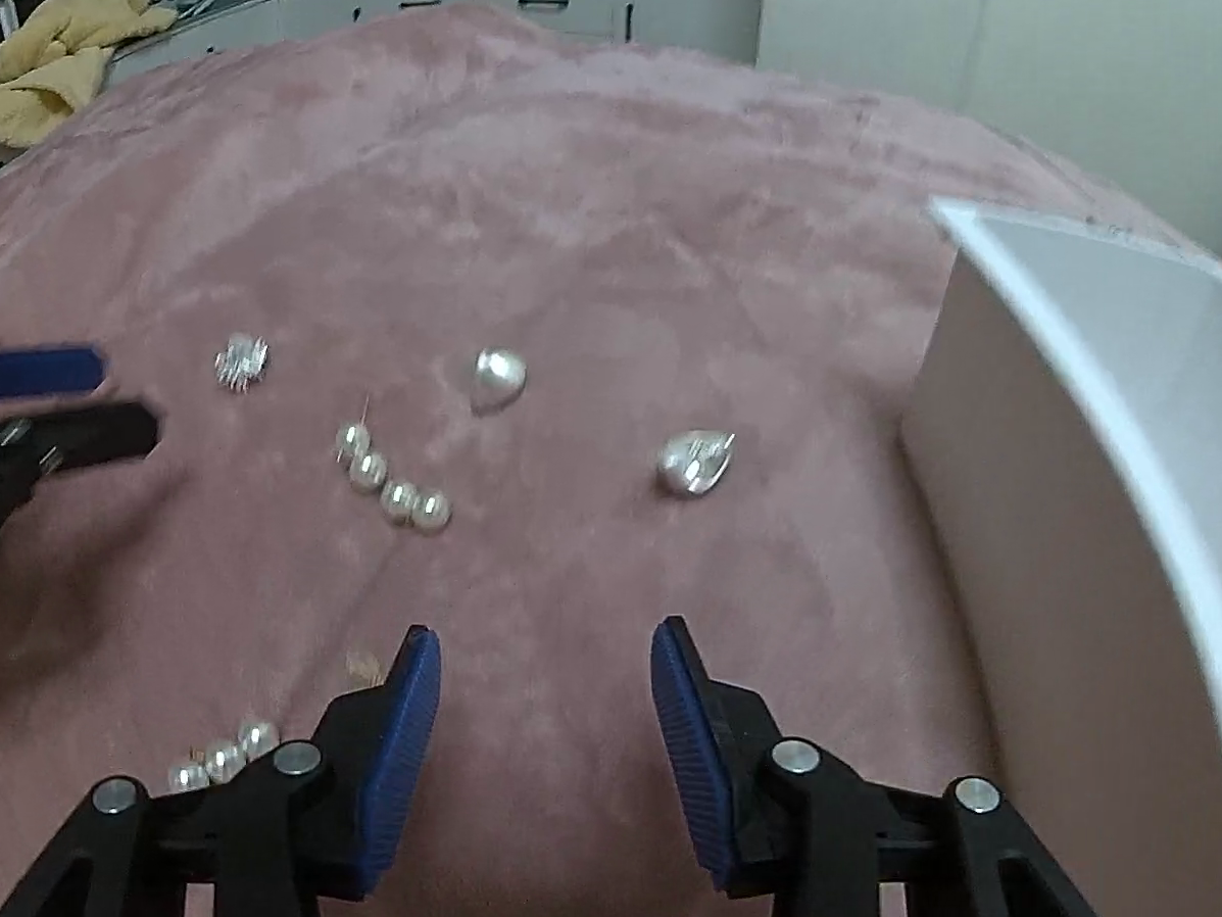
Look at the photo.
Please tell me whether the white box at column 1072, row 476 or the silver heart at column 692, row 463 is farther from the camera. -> silver heart
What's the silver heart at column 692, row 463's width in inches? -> 0.9
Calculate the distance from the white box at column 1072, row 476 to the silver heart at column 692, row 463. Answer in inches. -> 4.5
